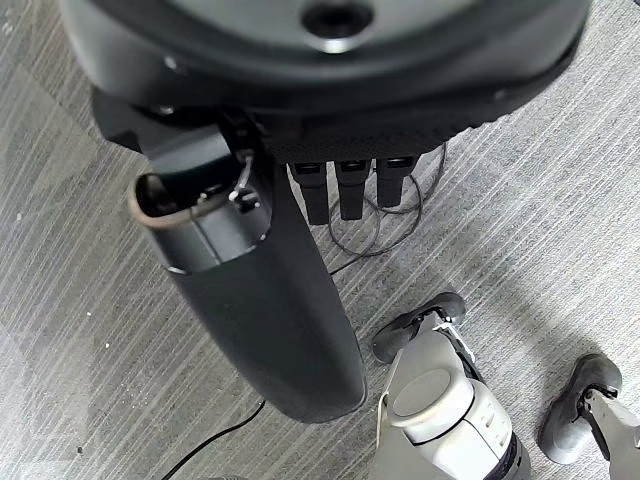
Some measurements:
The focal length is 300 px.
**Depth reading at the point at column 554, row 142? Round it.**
Roughly 52 centimetres.

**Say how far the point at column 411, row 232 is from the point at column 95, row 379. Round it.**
Roughly 88 centimetres.

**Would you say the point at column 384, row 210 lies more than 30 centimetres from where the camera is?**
Yes.

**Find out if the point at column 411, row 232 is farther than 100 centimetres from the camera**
No.

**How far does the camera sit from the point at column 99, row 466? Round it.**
Roughly 81 centimetres.

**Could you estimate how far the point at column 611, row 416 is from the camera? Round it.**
Roughly 42 centimetres.

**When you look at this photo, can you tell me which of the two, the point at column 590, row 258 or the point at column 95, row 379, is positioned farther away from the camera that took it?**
The point at column 95, row 379.

